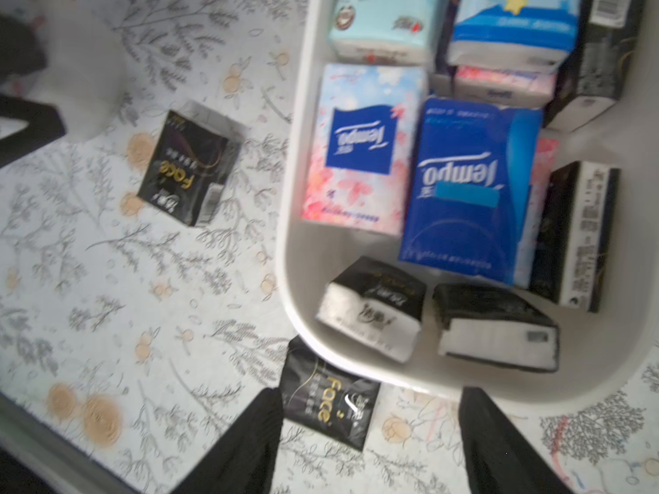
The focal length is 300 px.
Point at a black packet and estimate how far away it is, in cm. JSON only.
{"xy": [329, 399], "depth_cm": 18.1}
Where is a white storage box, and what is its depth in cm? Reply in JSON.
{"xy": [639, 138], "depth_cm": 13.0}
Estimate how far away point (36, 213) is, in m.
0.25
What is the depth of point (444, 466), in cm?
19.3
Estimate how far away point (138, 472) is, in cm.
23.2
